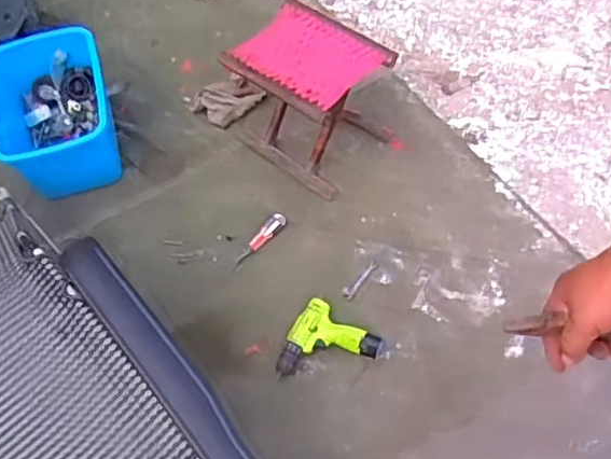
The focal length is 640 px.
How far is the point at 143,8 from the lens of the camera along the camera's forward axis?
1980 mm

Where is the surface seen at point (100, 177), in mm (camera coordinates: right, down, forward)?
(-511, -129, 1617)

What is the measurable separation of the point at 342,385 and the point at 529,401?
366 millimetres

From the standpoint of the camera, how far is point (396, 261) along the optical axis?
1.432 m

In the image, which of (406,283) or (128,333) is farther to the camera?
(406,283)

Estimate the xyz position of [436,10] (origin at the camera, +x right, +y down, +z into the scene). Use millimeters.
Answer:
(358, -594, 1782)

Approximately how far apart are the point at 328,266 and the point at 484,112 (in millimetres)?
554

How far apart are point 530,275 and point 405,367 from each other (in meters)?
0.333

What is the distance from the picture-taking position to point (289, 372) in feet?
4.282

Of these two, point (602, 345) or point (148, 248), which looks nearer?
point (602, 345)

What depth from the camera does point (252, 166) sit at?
1578 mm

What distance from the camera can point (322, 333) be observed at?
1.324m

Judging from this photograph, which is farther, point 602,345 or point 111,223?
point 111,223

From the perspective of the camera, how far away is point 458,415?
1247 mm

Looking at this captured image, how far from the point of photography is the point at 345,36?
141.3 cm

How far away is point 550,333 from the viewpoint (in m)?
0.576

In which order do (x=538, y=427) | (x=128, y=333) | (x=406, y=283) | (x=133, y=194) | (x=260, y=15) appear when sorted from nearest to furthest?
(x=128, y=333), (x=538, y=427), (x=406, y=283), (x=133, y=194), (x=260, y=15)

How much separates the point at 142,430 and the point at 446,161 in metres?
0.949

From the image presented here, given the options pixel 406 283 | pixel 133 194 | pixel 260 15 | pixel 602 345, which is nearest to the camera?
pixel 602 345

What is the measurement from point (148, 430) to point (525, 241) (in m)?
0.886

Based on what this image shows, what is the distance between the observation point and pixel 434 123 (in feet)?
5.289

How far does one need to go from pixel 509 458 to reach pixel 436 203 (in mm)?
569

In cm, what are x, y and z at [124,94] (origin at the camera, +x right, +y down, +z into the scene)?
(-48.6, -36.1, 174.6)
